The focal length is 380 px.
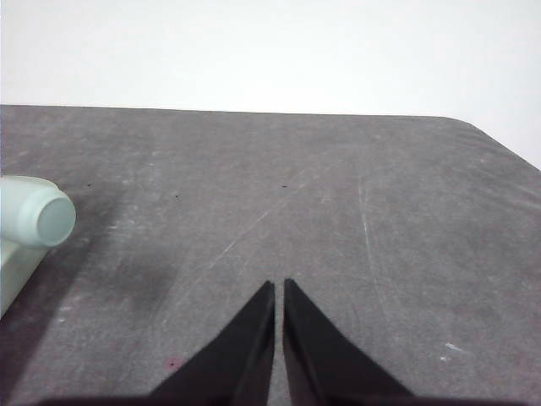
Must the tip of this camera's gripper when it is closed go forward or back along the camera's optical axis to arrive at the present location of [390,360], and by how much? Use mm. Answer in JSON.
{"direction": "forward", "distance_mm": 135}

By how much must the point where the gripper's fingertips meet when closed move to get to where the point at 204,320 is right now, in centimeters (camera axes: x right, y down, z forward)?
(-5.4, 5.7, 15.5)

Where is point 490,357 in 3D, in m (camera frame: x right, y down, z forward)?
(0.148, 0.108, 0.265)

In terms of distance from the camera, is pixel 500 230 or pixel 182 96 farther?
pixel 182 96

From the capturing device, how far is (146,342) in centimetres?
25.9

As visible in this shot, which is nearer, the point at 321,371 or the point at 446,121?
the point at 321,371

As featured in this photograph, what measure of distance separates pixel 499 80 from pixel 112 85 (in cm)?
69.0

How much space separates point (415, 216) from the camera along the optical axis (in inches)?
16.65

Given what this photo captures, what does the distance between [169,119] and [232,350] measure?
24.19 inches

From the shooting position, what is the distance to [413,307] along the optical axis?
0.992ft

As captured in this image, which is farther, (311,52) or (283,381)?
(311,52)

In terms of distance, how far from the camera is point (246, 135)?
0.60m

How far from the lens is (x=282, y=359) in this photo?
0.25 metres

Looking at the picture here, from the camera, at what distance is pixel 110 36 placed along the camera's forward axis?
0.63 m

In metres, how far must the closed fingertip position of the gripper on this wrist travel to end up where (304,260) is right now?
0.22

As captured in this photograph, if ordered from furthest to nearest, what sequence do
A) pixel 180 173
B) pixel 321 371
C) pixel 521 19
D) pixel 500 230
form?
pixel 521 19 > pixel 180 173 > pixel 500 230 > pixel 321 371

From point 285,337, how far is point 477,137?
671 mm

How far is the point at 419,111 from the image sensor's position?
720mm

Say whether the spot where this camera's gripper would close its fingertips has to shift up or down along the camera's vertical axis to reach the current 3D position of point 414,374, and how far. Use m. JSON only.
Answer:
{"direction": "down", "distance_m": 0.083}

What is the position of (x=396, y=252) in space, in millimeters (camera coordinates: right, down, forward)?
(113, 48, 363)

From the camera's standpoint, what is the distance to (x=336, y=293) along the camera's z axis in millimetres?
310

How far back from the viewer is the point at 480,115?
72.9 cm

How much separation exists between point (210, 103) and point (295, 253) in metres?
0.43

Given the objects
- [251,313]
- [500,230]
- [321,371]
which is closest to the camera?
[321,371]

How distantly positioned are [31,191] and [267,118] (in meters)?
0.53

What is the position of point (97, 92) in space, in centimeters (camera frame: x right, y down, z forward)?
(-31.3, -19.0, 66.8)

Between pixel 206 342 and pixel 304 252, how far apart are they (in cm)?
12.8
